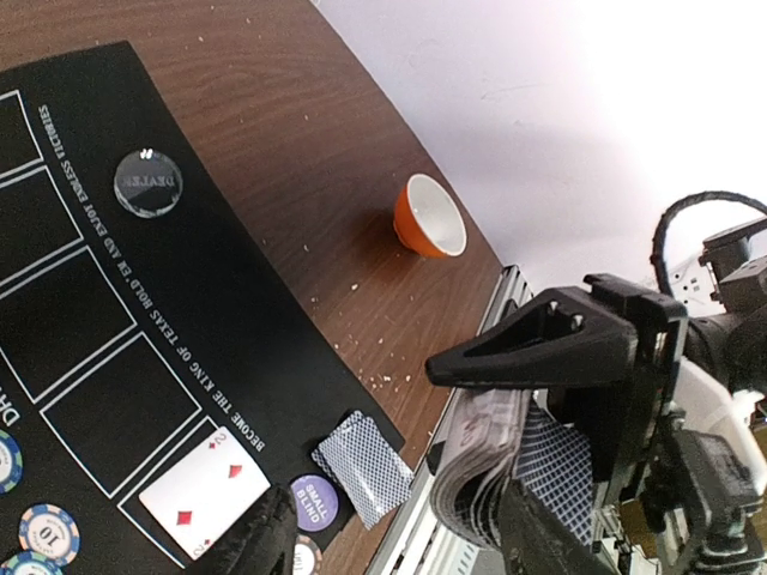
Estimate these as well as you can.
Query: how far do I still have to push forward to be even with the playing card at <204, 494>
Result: 0.094m
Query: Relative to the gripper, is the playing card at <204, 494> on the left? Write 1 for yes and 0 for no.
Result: 1
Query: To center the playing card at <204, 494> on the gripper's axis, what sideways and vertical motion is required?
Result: left: 0.136m; down: 0.136m
